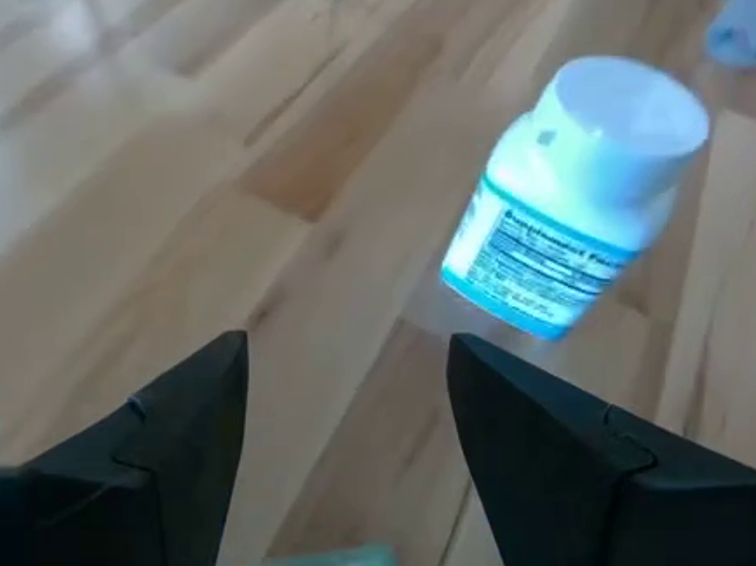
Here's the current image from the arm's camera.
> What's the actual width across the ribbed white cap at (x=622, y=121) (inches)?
About 1.5 inches.
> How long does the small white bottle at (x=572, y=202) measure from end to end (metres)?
About 0.088 metres.
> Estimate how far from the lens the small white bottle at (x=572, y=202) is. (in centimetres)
About 14.8 centimetres.
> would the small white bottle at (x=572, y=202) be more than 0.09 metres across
No.
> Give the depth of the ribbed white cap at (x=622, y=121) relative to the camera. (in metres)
About 0.138 metres.
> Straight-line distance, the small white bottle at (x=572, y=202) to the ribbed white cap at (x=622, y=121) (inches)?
About 0.9 inches.
